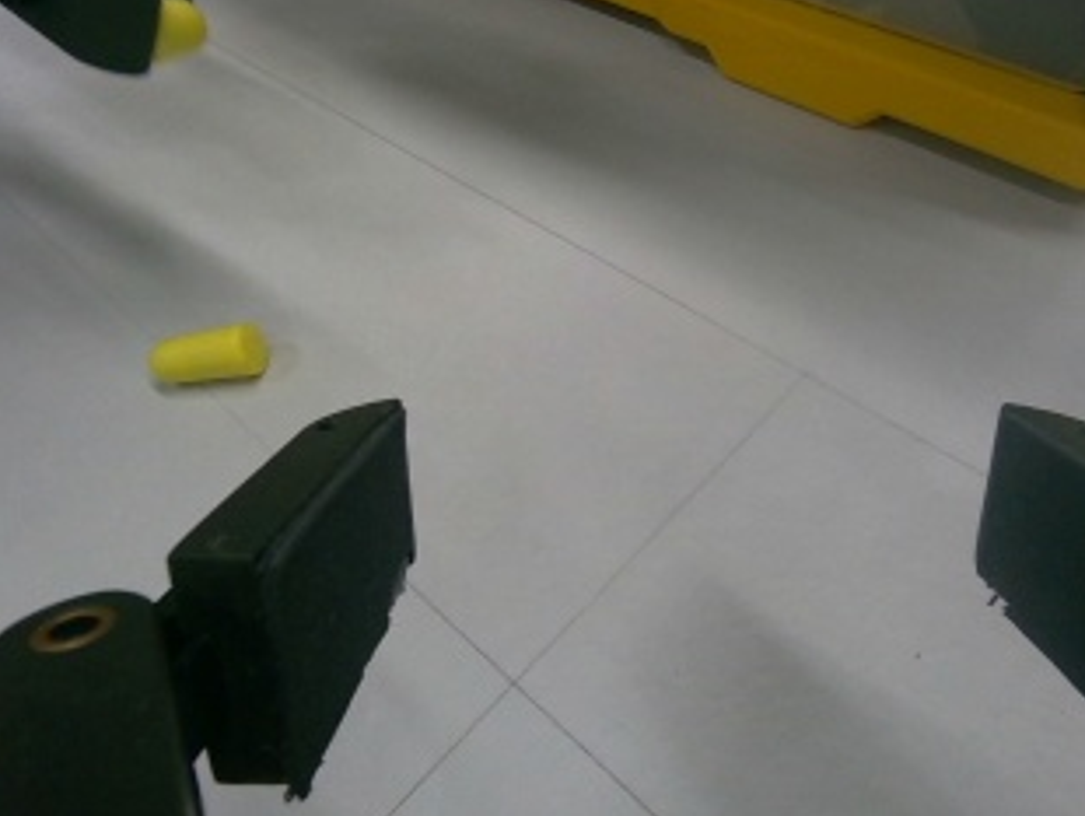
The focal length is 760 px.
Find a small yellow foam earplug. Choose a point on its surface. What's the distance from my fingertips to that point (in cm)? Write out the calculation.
Where the fingertips would meet: at (685, 453), depth ≈ 11.2 cm
Small yellow foam earplug: at (222, 351), depth ≈ 17.2 cm
Forward = object depth − fingertip depth = 17.2 − 11.2 = 6.0 cm
Right of the fingertips ≈ -10.0 cm
Down from the fingertips ≈ -1.9 cm
Total distance = √(forward² + right² + down²) = √(6.0² + (-10.0)² + (-1.9)²) = 11.8 cm
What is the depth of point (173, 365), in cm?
17.3
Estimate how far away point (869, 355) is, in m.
0.177
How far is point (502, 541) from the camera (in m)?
0.151
